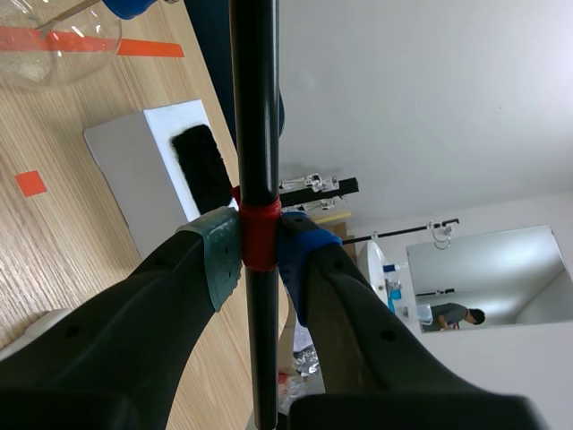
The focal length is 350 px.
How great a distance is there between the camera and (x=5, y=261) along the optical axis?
0.846 feet

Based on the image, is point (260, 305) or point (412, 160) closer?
point (260, 305)

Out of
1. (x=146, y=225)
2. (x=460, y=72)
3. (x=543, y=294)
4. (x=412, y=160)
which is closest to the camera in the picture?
(x=146, y=225)

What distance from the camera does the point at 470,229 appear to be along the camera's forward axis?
8.588ft

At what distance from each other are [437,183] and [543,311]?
121.1cm

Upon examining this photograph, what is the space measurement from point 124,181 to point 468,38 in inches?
59.28

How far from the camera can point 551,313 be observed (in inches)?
93.59

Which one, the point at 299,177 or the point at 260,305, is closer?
the point at 260,305

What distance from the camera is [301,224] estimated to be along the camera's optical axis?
0.11 m

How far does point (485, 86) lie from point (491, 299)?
1.72 meters

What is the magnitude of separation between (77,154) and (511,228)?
9.370ft

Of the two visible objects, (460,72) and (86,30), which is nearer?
(86,30)

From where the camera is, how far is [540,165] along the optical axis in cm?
213.6

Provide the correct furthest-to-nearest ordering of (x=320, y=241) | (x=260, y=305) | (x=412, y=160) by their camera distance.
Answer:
(x=412, y=160) → (x=260, y=305) → (x=320, y=241)

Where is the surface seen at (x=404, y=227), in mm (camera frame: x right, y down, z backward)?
(877, 110, -2744)

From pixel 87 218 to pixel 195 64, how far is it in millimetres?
348

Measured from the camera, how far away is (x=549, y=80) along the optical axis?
5.093 ft

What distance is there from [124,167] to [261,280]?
0.28 meters

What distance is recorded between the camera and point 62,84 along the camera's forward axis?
1.076ft

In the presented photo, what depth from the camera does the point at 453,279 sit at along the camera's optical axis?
2681 mm

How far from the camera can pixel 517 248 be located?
252.3cm

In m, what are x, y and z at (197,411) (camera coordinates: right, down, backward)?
(-0.117, 0.244, -0.427)

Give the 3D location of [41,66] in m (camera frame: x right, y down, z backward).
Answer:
(-0.225, -0.132, -0.311)
